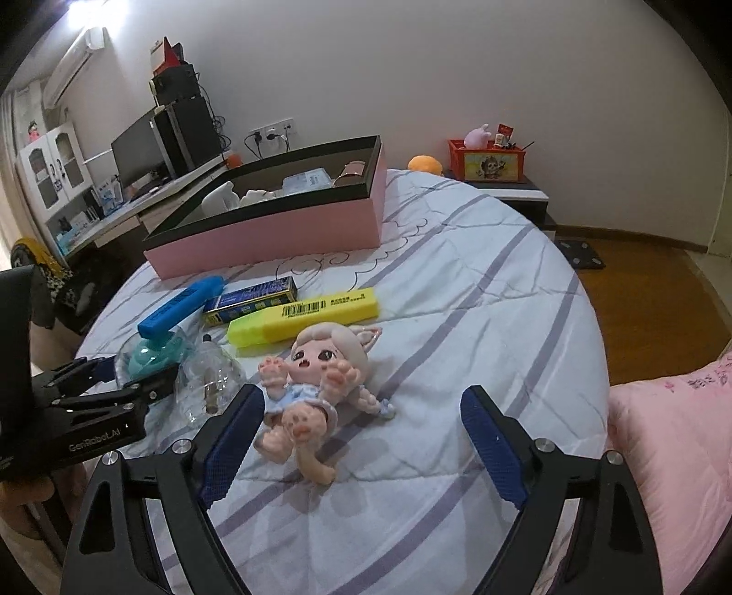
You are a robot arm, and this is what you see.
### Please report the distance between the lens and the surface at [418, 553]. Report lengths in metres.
The camera is separated from the surface at [418, 553] by 0.077 metres.

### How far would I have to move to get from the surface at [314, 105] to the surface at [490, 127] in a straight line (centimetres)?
A straight line from the surface at [314, 105] to the surface at [490, 127] would be 84.4 centimetres long.

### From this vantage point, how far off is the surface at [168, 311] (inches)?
The surface at [168, 311] has a depth from the camera of 6.7 inches.

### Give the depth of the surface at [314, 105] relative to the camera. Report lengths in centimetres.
The camera sees the surface at [314, 105] at a depth of 105.7 centimetres.

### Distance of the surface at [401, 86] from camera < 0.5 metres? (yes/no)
No.

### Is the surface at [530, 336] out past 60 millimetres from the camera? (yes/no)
Yes.

